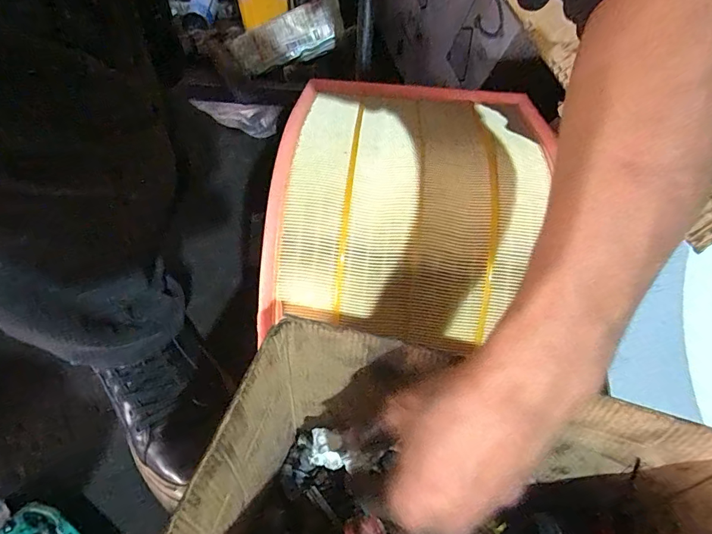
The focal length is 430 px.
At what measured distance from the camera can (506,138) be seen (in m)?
0.40

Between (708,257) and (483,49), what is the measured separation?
378mm

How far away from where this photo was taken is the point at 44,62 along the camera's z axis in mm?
423

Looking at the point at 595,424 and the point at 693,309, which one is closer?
the point at 595,424

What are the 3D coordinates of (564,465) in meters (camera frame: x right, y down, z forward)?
(0.151, 0.144, 0.309)

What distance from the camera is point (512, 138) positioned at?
403mm

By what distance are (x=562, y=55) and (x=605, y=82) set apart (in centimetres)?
20.3

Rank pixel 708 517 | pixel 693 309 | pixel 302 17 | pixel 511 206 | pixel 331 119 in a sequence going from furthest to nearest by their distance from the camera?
pixel 302 17, pixel 693 309, pixel 331 119, pixel 511 206, pixel 708 517

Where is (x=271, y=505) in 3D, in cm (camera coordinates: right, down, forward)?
(-7.1, 20.1, 35.1)

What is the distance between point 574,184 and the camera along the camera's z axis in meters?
0.19

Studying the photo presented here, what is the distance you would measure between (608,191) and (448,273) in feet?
0.55

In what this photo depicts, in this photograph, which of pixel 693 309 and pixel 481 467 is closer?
pixel 481 467

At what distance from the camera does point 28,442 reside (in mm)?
406

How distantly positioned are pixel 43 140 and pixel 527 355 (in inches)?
19.03

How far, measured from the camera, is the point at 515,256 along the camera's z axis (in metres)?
0.33

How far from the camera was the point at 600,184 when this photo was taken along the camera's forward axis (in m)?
0.18

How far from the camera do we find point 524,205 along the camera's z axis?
1.115 feet

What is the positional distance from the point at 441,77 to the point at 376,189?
1.514 ft

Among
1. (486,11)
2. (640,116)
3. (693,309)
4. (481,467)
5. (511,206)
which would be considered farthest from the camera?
(486,11)

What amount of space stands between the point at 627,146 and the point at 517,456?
0.471 ft

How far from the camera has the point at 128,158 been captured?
49.9 cm

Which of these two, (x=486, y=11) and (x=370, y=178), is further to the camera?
(x=486, y=11)

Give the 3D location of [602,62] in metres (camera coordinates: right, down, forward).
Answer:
(0.106, -0.087, 0.189)
